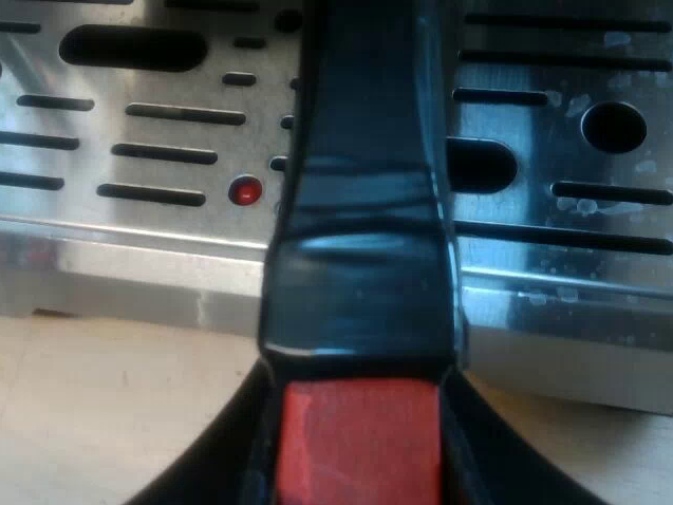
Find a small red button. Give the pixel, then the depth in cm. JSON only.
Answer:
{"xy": [245, 192], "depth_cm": 21.5}

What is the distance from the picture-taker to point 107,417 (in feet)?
0.804

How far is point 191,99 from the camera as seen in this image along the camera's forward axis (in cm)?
23.4

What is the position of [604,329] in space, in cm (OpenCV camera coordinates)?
(7.5, 2.2, 18.1)

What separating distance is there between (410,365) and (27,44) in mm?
225

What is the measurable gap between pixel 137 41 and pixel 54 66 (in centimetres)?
3.2

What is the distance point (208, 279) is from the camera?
20.7 centimetres

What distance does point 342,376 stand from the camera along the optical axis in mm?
91

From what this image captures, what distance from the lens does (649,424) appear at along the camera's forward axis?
0.221 metres

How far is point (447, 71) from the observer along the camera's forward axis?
8.64 inches

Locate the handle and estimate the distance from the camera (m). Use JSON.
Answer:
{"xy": [362, 189], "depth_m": 0.108}

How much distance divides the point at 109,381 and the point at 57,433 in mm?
26

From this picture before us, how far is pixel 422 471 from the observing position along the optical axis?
8.5 centimetres

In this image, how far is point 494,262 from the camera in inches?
7.50

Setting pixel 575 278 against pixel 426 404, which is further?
pixel 575 278

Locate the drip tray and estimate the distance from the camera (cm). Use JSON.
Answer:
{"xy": [558, 242], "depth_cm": 19.1}

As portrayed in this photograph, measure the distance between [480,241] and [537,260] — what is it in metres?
0.017

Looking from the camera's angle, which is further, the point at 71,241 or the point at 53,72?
the point at 53,72

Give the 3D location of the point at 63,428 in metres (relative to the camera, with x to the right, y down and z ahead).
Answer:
(-0.102, 0.066, 0.245)

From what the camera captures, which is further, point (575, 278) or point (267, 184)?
point (267, 184)
